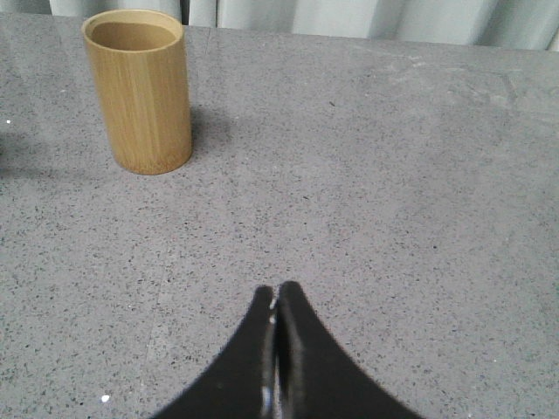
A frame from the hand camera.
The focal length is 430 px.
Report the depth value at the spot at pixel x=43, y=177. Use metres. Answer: 0.406 metres
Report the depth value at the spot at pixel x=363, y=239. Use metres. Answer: 0.387 metres
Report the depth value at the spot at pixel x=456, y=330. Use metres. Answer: 0.331 metres
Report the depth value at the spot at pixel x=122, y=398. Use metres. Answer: 0.277 metres
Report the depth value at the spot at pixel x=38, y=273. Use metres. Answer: 0.335 metres
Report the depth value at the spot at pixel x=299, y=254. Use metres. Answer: 0.369 metres
